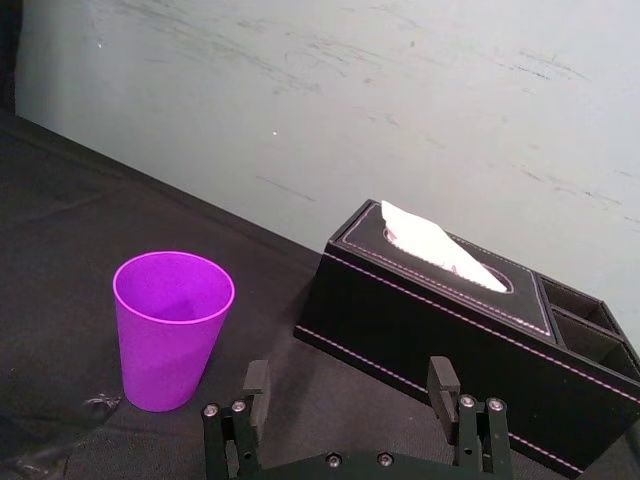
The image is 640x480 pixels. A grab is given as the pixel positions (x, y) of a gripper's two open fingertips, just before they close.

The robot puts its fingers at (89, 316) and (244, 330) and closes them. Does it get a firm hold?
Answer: Yes

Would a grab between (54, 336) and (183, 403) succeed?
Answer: No

